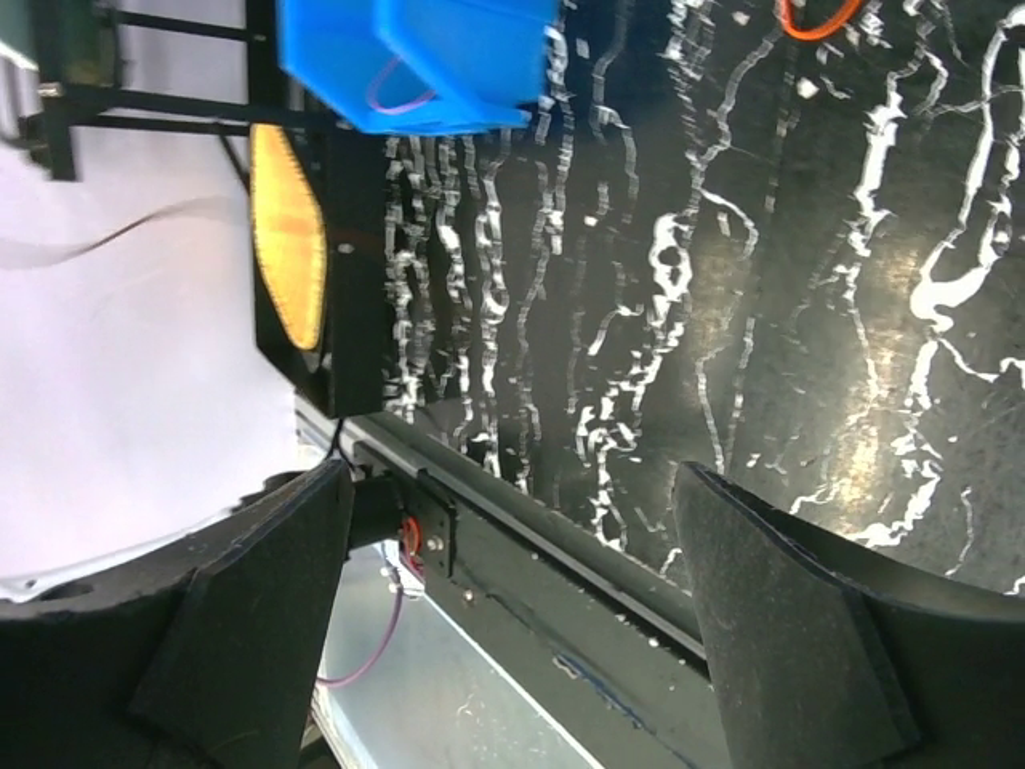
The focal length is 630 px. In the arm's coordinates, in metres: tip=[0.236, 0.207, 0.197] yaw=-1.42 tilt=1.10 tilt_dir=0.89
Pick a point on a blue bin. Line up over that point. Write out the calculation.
Blue bin: pixel (471, 55)
Where the gripper would land: (870, 395)
Gap right in the picture ≈ -0.188 m
Gap up in the picture ≈ 0.173 m
Picture right, in the arm's axes = (cos(yaw), sin(yaw)) = (cos(-1.42), sin(-1.42)) = (0.150, -0.989)
Picture up, in the arm's axes = (-sin(yaw), cos(yaw)) = (0.989, 0.150)
Move = gap right × picture right + gap up × picture up = -0.188 × (0.150, -0.989) + 0.173 × (0.989, 0.150) = (0.143, 0.212) m
New position = tip + move = (0.236, 0.207) + (0.143, 0.212) = (0.379, 0.419) m
Length of the move = √(0.143² + 0.212²) = 0.256 m
Lined up before moving (within 0.02 m)? 0.256 ≥ 0.02, so no
